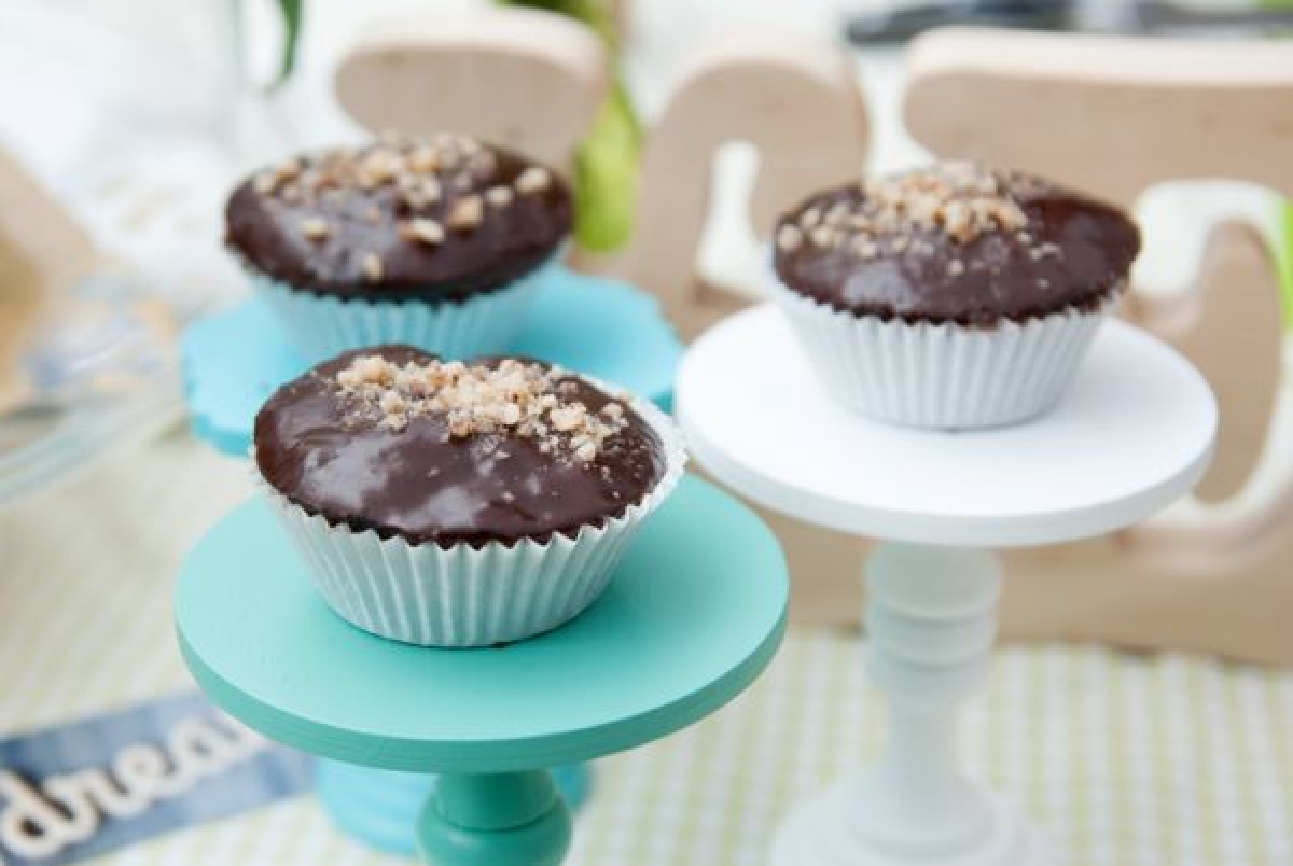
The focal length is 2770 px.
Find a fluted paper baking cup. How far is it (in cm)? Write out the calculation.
Position in the image: (473, 574)
Endpoints: (322, 591), (671, 492)
Size in pixels = √((671 - 322)² + (591 - 492)²) = 363 px
True size ≈ 6.1 cm
Depth = focal length · true size / size in pixels = 2770 · 6.1 / 363 = 46.5 cm
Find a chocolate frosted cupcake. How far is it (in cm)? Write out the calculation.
Position in the image: (462, 487)
Endpoints: (263, 479), (660, 500)
Size in pixels = √((660 - 263)² + (500 - 479)²) = 398 px
True size ≈ 6.6 cm
Depth = focal length · true size / size in pixels = 2770 · 6.6 / 398 = 45.9 cm
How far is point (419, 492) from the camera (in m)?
0.455
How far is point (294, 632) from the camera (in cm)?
47.5
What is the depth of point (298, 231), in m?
0.564
